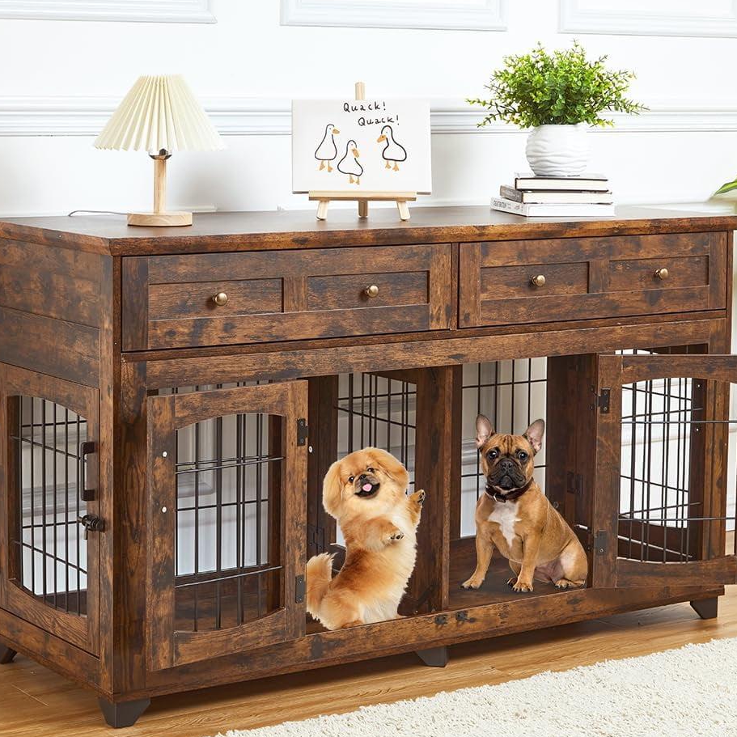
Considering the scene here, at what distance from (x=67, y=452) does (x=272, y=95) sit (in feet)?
3.29

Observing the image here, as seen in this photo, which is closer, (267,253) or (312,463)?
(267,253)

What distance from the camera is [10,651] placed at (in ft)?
9.12

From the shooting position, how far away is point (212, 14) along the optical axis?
3.00m

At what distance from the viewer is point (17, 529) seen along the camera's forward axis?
8.81 ft

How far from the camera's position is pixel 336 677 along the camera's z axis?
2.74 m

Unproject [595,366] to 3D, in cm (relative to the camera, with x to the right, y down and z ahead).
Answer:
(47, -1, 281)

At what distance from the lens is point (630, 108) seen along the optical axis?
321 centimetres

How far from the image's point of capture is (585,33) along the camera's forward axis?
11.5 feet

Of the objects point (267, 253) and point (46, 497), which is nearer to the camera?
point (267, 253)

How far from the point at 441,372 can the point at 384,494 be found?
0.27 m

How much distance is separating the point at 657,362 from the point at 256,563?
3.42 ft

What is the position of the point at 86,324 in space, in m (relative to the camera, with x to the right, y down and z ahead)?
(-0.49, -0.08, 2.38)

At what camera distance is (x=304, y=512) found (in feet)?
8.34

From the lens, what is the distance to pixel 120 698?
95.4 inches

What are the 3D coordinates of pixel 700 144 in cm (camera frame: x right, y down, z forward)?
(91, -61, 373)

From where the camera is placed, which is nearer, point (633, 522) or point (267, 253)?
point (267, 253)

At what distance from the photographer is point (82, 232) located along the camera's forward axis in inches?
93.9

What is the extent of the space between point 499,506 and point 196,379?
2.74ft

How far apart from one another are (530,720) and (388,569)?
428mm

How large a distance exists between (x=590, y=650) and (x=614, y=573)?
0.60 feet
